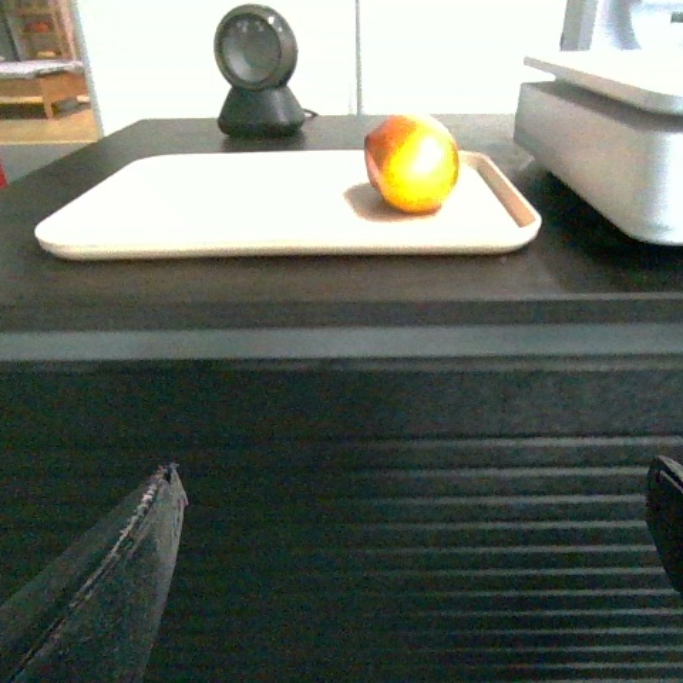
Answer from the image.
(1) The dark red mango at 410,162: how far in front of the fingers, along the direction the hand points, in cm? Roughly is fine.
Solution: 30 cm
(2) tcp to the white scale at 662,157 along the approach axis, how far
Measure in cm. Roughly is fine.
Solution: 21 cm
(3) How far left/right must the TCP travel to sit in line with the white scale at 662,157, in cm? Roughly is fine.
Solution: right by 14 cm
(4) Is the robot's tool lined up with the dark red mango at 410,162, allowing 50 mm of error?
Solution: yes
